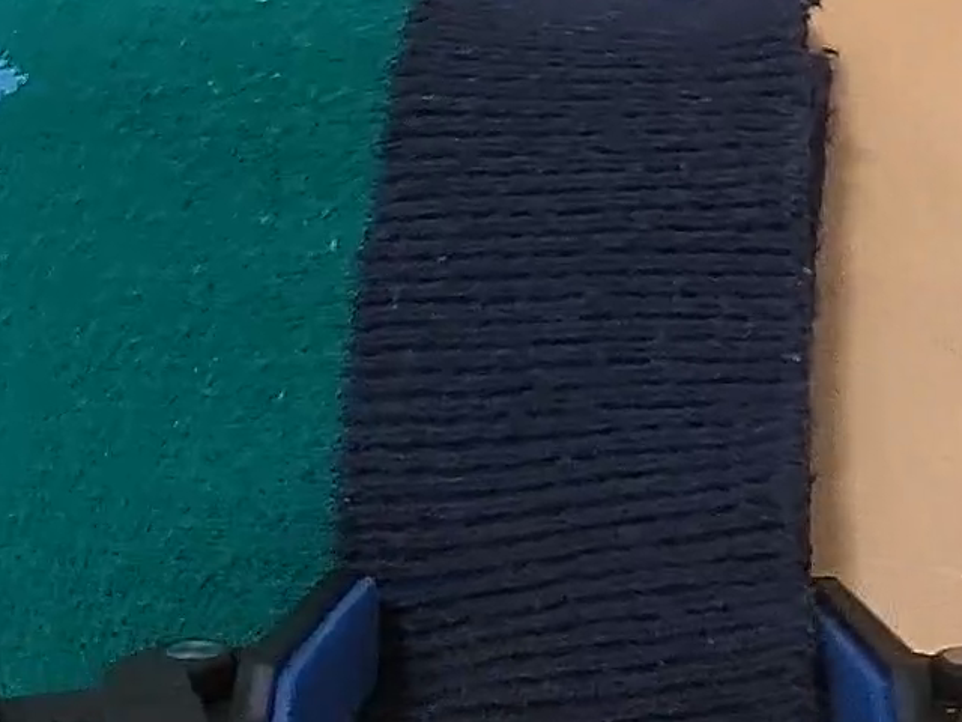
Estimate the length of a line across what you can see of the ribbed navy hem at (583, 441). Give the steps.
True size ≈ 7.0 cm
Edges: (342, 436), (811, 446)
Size in the image = √((811 - 342)² + (446 - 436)²) = 469 px
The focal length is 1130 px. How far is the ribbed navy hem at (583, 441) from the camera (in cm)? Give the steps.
Distance = focal length × true size / size in the image = 1130 × 7.0 / 469 = 16.9 cm
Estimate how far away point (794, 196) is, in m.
0.187
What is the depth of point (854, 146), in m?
0.223
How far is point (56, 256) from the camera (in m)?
0.200
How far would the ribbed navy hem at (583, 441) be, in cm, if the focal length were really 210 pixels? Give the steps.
Distance = focal length × true size / size in the image = 210 × 7.0 / 469 = 3.1 cm
